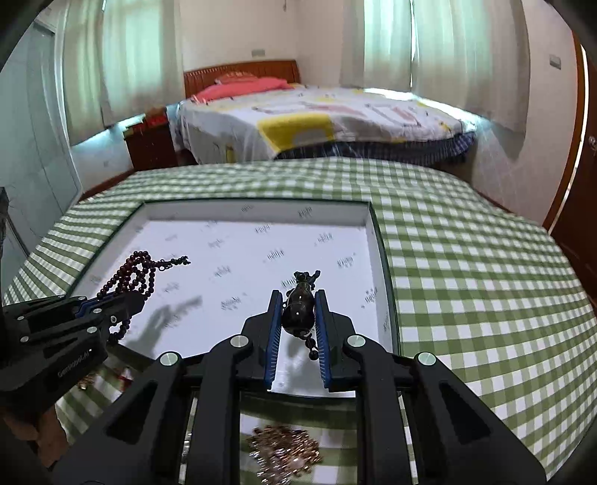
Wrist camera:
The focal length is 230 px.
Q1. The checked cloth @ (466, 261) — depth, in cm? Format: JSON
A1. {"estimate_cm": 22.4}

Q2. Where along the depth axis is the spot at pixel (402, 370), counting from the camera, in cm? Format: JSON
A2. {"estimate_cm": 6.1}

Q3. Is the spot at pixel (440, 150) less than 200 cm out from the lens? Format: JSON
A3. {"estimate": true}

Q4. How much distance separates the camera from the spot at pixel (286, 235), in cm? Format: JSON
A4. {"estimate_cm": 27.0}

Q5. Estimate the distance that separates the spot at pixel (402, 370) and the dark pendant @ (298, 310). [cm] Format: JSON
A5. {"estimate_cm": 5.5}

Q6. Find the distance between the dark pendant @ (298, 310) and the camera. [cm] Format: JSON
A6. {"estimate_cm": 10.4}

